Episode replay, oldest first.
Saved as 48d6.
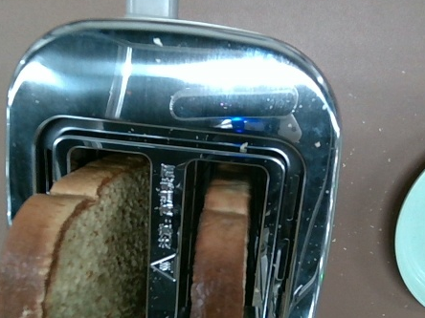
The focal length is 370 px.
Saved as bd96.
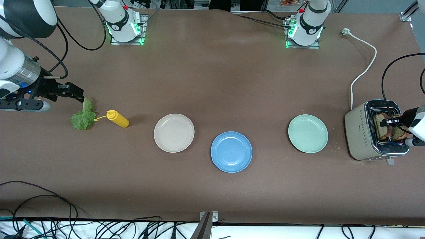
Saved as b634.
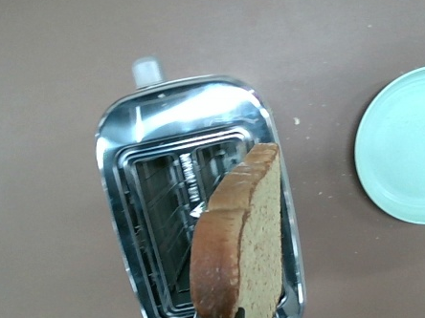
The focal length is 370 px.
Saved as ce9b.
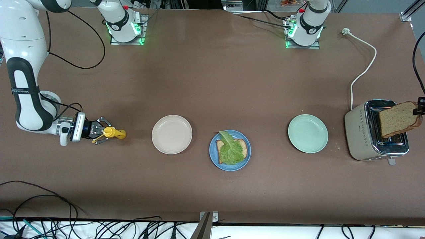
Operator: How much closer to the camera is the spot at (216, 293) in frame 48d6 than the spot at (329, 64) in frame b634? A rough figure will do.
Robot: 33 cm.
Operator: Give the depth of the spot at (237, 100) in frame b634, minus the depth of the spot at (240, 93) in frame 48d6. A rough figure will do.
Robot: 14 cm.
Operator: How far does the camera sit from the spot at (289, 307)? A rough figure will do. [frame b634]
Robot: Approx. 32 cm.
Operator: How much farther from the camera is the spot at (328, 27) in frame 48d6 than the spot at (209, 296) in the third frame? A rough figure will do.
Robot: 18 cm.
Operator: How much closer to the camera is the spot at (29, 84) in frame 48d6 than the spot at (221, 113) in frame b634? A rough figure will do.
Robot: 14 cm.
